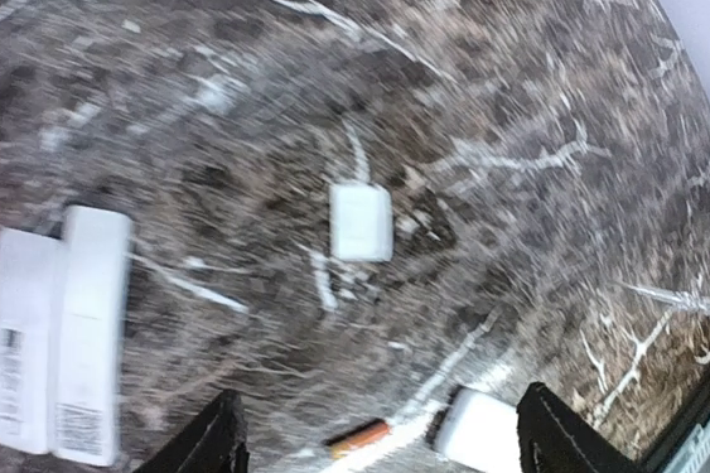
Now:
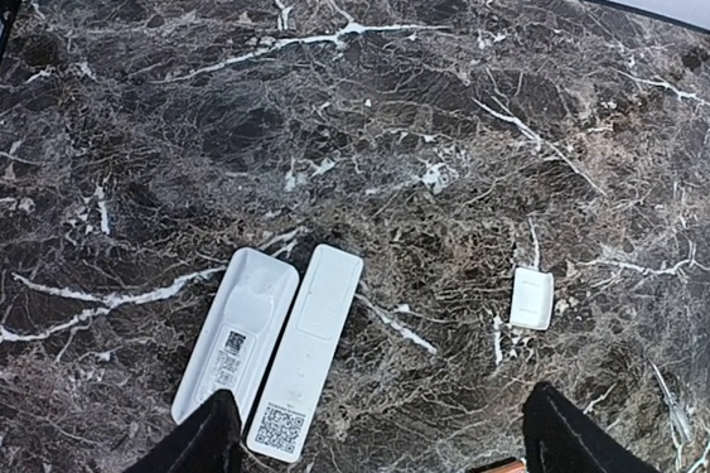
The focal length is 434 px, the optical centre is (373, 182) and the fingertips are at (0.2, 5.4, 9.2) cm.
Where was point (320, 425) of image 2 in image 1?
[129, 417]
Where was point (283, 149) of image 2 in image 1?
[39, 104]
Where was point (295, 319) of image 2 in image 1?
[63, 302]
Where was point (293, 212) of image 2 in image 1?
[57, 175]
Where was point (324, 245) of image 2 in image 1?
[79, 207]
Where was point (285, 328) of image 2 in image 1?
[58, 314]
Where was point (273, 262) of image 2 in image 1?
[32, 240]
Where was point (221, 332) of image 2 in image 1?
out of view
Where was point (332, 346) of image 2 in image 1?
[110, 325]
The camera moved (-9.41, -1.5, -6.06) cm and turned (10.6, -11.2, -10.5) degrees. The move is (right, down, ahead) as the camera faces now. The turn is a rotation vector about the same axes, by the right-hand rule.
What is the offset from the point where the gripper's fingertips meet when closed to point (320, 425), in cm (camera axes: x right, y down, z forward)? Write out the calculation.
Same point in image 1: (129, 417)
Lens distortion: too large to triangulate
Depth: about 26.5 cm
Right of the camera: about -3.7 cm
Down from the camera: about 16.8 cm
Offset = (right, down, depth) - fingertips = (-3.7, 16.8, 26.5) - (0.2, 5.4, 9.2) = (-3.9, 11.4, 17.3) cm
Between the fingers? no
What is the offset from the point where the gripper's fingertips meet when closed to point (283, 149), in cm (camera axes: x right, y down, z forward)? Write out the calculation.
Same point in image 1: (39, 104)
Lens distortion: too large to triangulate
Depth: about 33.4 cm
Right of the camera: about -7.1 cm
Down from the camera: about -2.5 cm
Offset = (right, down, depth) - fingertips = (-7.1, -2.5, 33.4) - (0.2, 5.4, 9.2) = (-7.3, -7.9, 24.2) cm
Between the fingers? no
